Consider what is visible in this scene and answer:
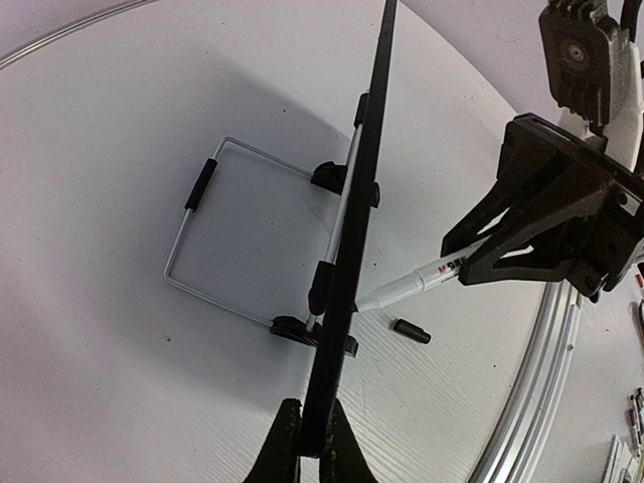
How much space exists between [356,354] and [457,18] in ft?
2.39

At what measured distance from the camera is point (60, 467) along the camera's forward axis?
0.17m

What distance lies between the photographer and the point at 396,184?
15.60 inches

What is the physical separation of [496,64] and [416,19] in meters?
0.21

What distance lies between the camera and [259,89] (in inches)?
14.71

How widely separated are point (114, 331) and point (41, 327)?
0.06 m

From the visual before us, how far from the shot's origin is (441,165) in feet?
1.46

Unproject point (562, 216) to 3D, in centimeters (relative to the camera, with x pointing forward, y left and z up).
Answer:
(12.6, -11.2, 0.8)

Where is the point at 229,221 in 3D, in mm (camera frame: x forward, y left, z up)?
(300, 75, 12)

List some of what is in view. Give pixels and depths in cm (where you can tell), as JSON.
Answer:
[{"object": "board", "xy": [354, 227], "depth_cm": 7.9}, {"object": "wire stand", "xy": [202, 181]}]

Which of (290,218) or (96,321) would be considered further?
(290,218)

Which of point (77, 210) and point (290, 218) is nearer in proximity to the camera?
point (77, 210)

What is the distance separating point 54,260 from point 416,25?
0.74m

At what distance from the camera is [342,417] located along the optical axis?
3.15 inches

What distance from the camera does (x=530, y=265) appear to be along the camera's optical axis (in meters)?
0.15

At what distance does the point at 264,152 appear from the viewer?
34.1cm

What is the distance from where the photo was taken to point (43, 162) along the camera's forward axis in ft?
0.81

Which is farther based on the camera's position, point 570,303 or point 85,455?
point 570,303
